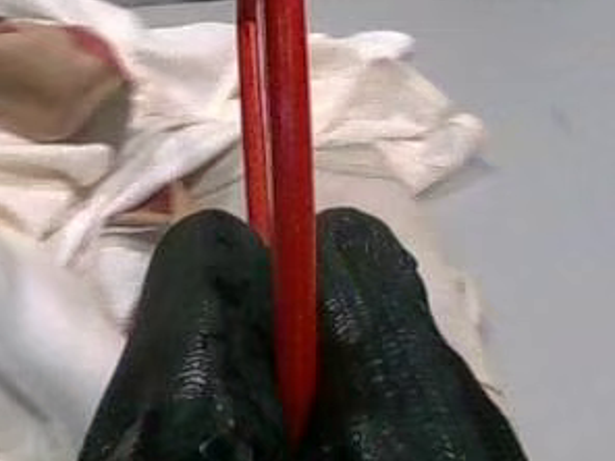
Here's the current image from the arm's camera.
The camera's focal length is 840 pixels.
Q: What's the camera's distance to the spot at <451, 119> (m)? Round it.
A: 0.44 m
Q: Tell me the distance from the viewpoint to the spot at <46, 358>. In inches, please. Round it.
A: 8 in
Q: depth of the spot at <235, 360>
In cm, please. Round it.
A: 7 cm
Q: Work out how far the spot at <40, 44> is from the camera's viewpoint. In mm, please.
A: 302 mm
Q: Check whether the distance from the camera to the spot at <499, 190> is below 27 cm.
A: no
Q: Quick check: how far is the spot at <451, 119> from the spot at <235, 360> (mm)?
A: 386 mm
